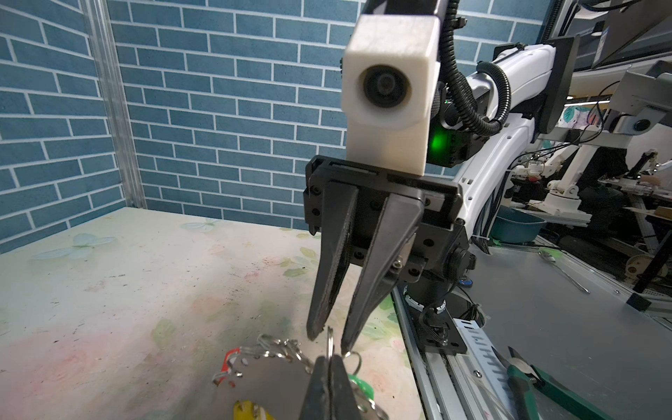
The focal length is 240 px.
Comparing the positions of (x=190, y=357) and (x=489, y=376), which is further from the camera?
(x=489, y=376)

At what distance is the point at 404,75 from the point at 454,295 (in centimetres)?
47.0

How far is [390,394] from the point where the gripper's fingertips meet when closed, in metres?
0.241

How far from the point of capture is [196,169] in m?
0.682

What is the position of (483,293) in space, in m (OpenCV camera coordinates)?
(0.321, 0.122, 0.482)

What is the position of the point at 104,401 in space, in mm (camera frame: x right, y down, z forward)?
(-228, 163, 239)

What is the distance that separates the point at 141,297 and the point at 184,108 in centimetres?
47.5

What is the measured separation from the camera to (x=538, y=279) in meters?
0.559

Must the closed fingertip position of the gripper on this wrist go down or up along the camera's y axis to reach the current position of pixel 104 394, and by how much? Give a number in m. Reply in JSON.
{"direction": "down", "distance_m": 0.110}

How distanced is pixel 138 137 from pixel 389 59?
2.693ft

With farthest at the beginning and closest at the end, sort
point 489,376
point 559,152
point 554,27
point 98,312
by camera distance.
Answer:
1. point 559,152
2. point 554,27
3. point 98,312
4. point 489,376

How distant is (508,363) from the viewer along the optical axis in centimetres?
32.0

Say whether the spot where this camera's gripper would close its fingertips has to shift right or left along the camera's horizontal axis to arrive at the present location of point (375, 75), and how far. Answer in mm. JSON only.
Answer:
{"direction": "right", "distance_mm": 18}

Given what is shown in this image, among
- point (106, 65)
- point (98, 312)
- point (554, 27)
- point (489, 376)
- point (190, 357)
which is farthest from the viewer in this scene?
point (106, 65)

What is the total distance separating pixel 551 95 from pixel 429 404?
400 millimetres

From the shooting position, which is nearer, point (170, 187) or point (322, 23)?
point (322, 23)

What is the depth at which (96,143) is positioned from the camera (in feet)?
1.962

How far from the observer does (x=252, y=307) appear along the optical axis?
1.246 ft

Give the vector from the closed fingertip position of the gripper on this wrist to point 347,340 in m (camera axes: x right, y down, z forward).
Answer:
(0.011, 0.001, 0.025)

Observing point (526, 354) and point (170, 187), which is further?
point (170, 187)

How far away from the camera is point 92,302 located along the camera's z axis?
1.159 feet

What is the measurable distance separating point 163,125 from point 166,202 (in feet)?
0.707

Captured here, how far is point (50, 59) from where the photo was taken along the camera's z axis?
0.488 meters

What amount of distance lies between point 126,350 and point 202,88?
0.569 meters

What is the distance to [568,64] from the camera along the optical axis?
0.294 metres

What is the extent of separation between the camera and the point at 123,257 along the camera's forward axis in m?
0.458

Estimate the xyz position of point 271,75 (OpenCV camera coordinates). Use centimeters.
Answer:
(-13.6, -35.1, 57.3)
